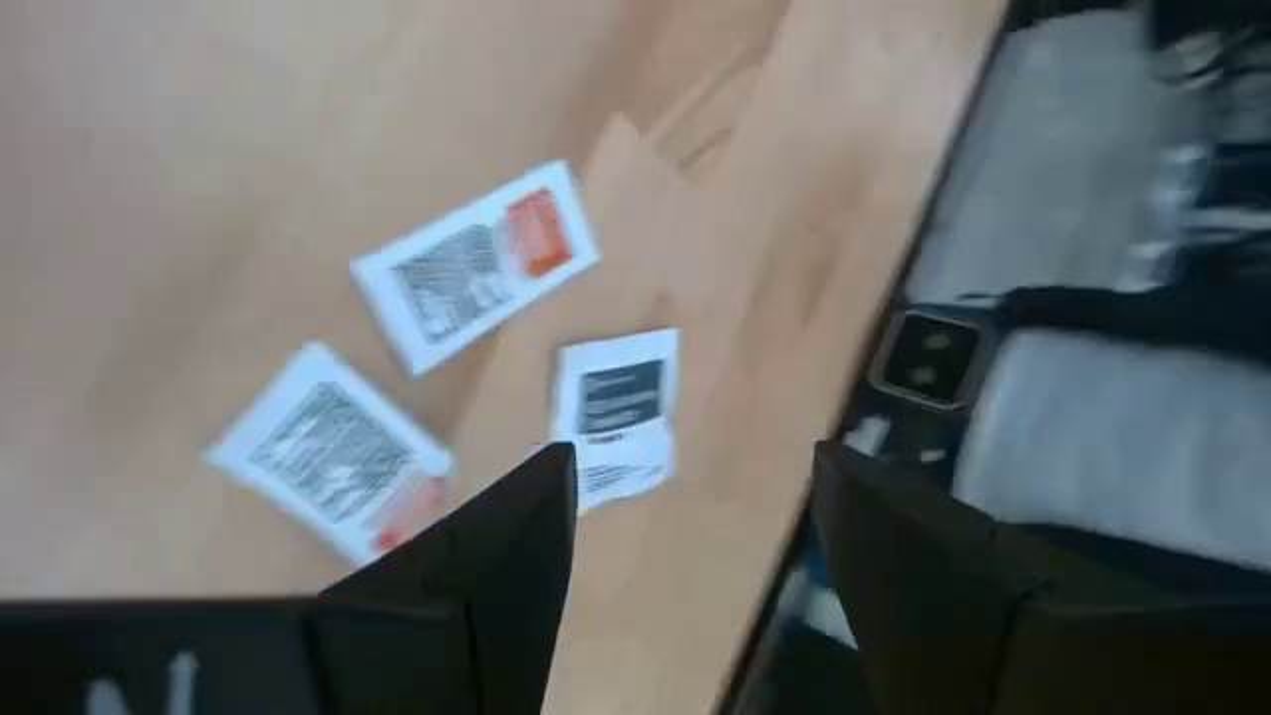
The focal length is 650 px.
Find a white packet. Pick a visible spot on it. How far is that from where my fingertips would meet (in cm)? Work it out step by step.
Where the fingertips would meet: at (700, 476), depth ≈ 11.0 cm
White packet: at (324, 447), depth ≈ 14.7 cm
Forward = object depth - fingertip depth = 14.7 - 11.0 = 3.7 cm
Right of the fingertips ≈ -8.3 cm
Down from the fingertips ≈ 0.0 cm
Distance = sqrt(forward^2 + right^2 + down^2) = sqrt(3.7^2 + (-8.3)^2 + 0.0^2) = 9.1 cm
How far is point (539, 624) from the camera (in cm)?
8.1
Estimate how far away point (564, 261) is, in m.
0.18
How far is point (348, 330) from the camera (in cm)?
14.5
